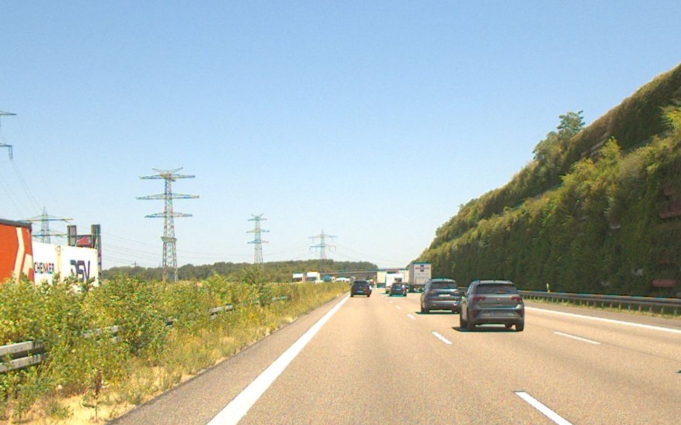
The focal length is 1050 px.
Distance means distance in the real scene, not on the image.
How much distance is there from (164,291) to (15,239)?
612 inches

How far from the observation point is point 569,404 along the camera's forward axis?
13075 millimetres

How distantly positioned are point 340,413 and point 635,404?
3.73 meters

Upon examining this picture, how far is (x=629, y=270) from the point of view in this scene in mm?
64059

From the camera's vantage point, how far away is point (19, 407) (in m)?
12.4

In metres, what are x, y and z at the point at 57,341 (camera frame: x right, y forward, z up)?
(-3.66, 13.70, -1.59)

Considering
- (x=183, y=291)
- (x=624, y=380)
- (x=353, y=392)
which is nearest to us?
(x=353, y=392)

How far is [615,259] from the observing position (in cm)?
6741

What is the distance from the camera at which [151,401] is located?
13304 millimetres

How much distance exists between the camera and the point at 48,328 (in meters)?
14.5

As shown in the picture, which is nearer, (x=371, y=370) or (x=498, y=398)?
(x=498, y=398)

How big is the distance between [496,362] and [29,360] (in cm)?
940

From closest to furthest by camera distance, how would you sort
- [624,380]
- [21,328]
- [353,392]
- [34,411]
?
1. [34,411]
2. [21,328]
3. [353,392]
4. [624,380]

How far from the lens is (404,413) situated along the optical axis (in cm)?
1213

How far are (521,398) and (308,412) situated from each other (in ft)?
10.3

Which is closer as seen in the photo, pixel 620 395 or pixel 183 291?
pixel 620 395

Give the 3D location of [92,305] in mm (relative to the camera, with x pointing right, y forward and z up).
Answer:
(-4187, 17997, -1510)

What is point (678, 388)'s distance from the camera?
48.1ft

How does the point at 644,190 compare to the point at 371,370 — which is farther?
the point at 644,190

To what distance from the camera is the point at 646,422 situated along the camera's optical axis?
11.3 m

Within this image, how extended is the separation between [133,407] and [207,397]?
1457 millimetres

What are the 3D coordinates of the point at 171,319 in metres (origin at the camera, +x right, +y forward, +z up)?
(-3.64, 22.89, -2.20)

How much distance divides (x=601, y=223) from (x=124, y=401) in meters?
63.4
